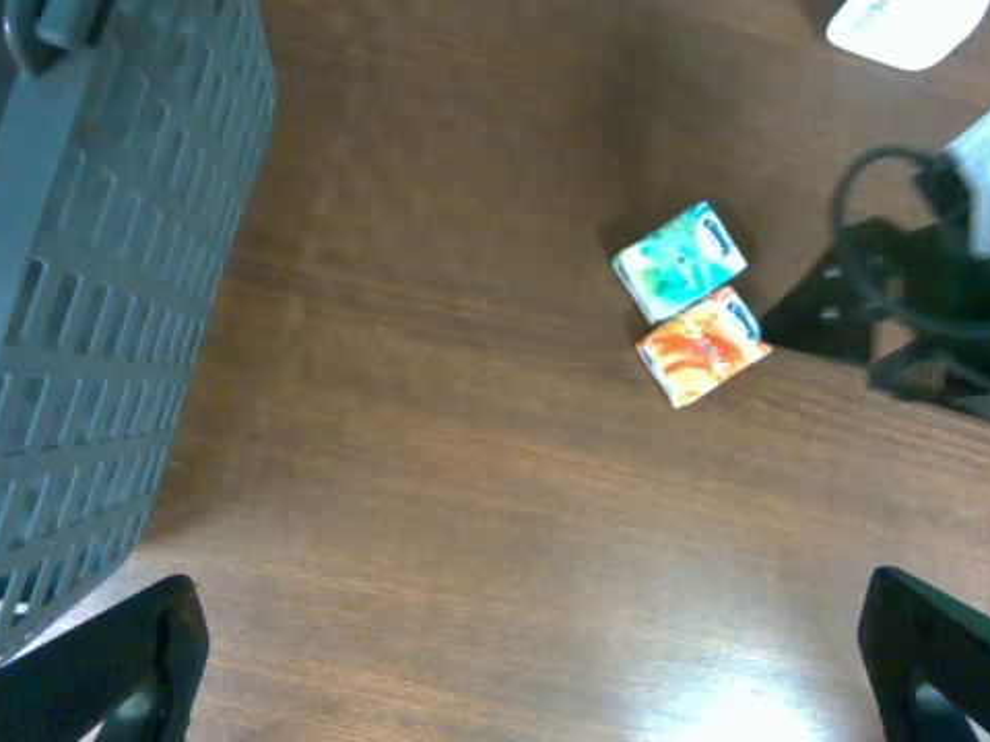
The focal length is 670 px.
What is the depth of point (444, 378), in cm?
45.1
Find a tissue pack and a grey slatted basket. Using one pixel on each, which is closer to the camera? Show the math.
Tissue pack: pixel (685, 260), depth ≈ 45.2 cm
Grey slatted basket: pixel (71, 312), depth ≈ 23.9 cm
Compare the depths: 23.9 < 45.2
Answer: grey slatted basket
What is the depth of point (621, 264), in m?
0.453
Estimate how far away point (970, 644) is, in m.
0.073
